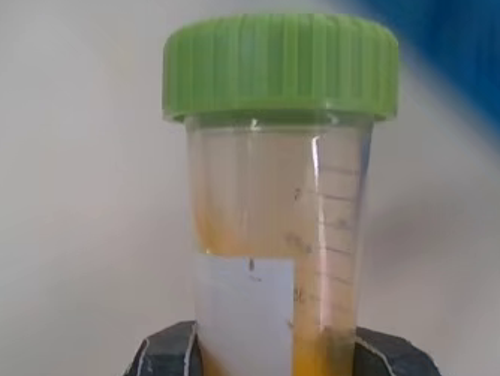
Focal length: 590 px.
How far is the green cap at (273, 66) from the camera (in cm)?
7.8
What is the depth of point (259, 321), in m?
0.078
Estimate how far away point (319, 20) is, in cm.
7.2
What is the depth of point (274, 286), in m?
0.077
